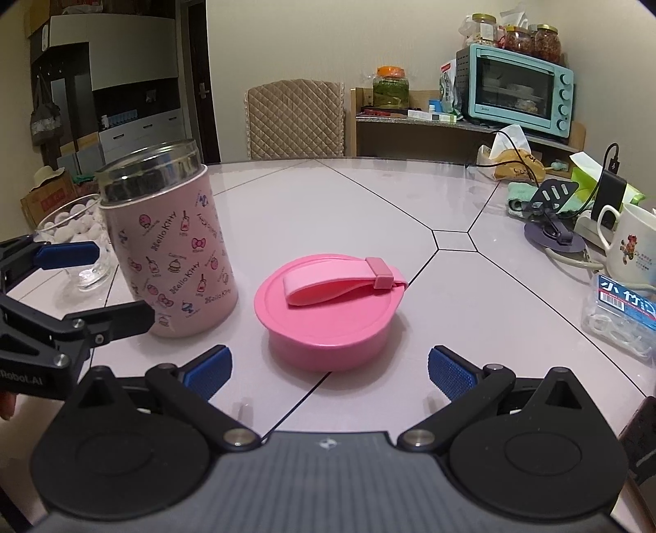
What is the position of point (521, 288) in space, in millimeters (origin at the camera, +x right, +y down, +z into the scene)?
(172, 11, 237)

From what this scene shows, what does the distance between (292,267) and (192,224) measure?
0.253 feet

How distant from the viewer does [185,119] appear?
2624 mm

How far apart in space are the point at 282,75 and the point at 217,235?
4.277ft

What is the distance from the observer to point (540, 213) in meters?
0.320

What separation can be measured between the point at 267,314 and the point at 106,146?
2524 mm

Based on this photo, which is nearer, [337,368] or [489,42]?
[337,368]

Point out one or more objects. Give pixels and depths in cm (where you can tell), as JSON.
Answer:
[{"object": "empty clear glass", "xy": [90, 273]}, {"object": "phone stand", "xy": [552, 205], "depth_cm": 31.3}, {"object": "chair", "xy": [295, 119], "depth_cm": 113.3}, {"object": "plastic box", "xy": [619, 316]}, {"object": "pink Hello Kitty flask", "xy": [174, 254], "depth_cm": 17.3}, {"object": "toaster oven", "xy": [517, 92], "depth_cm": 81.3}]

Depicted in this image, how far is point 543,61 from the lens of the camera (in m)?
0.671

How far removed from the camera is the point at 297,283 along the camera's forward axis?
7.12 inches

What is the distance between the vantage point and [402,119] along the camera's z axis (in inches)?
34.66

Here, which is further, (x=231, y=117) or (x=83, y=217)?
(x=231, y=117)

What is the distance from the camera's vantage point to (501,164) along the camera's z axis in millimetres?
459

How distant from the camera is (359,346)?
0.533 feet

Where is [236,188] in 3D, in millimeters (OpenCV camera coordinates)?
(-156, -149, 483)

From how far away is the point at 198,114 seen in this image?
267.0 centimetres

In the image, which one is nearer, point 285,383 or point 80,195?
point 285,383

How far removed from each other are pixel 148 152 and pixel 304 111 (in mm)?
1117
